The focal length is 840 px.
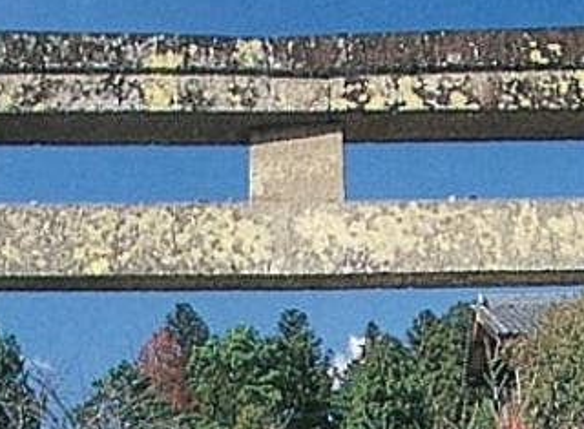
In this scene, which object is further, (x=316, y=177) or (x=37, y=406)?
(x=37, y=406)

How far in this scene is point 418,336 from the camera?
57.1 m

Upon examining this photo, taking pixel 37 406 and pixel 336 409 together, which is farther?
pixel 336 409

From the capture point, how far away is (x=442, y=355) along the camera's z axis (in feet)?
157

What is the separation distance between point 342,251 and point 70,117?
4.78ft

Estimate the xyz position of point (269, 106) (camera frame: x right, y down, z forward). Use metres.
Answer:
(-0.11, -0.51, 4.06)

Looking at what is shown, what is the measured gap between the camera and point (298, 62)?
4113 millimetres

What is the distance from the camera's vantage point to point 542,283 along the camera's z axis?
381cm

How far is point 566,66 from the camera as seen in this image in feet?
13.3

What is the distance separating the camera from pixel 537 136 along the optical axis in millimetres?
4277

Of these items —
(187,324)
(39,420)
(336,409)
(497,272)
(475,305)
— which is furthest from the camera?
(187,324)

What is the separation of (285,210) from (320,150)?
414mm

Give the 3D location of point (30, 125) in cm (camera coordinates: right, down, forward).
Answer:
(-127, -43, 411)

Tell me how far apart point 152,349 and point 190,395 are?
490 cm

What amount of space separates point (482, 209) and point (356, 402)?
45.4 m

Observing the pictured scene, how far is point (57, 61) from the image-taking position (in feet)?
13.3

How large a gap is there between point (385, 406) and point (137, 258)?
1728 inches

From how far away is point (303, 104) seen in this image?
407cm

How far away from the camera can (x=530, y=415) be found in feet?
65.8

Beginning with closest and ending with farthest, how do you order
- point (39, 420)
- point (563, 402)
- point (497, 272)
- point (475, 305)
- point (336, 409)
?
point (497, 272)
point (39, 420)
point (563, 402)
point (475, 305)
point (336, 409)

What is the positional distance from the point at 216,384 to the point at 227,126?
46978mm

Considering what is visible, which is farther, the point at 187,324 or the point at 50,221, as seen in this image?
the point at 187,324

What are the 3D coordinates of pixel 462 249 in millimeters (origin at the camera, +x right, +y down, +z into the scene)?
(756, 155, 3728)
